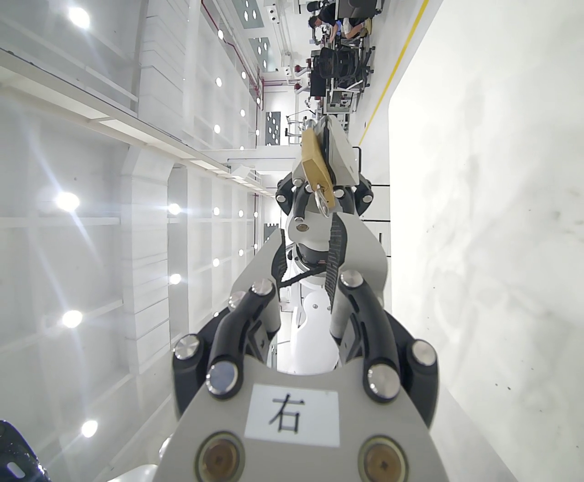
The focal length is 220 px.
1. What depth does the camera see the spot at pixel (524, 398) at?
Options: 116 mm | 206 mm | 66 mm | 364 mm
206 mm
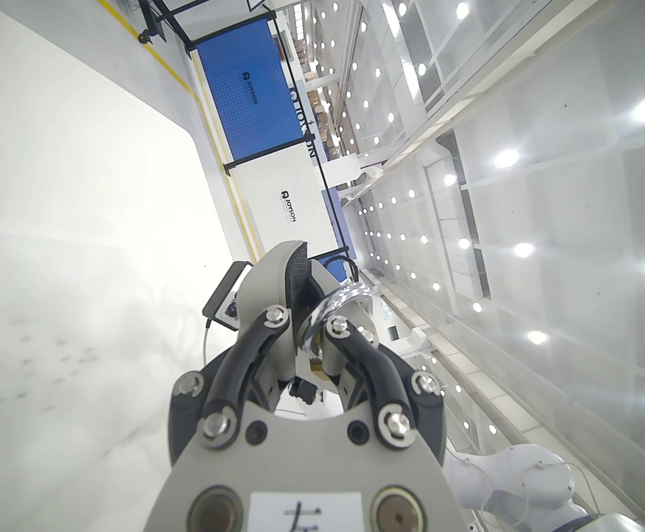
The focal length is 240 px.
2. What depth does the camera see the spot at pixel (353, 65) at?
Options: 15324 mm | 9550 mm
9550 mm
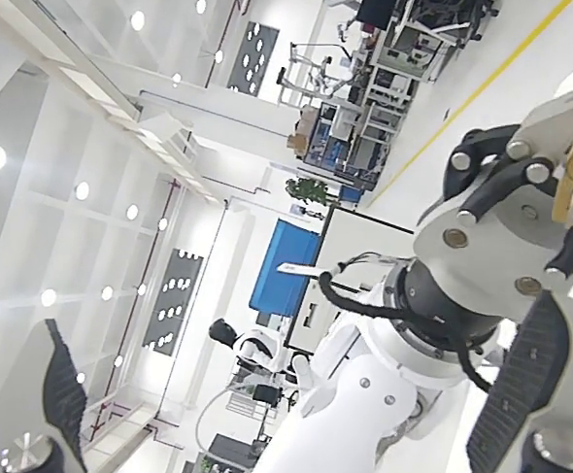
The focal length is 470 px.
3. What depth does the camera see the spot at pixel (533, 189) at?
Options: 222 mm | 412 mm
222 mm
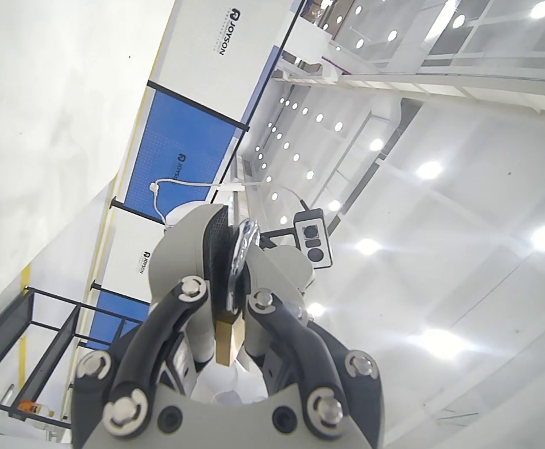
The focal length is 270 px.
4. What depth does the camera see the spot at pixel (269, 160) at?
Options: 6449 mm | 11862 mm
11862 mm
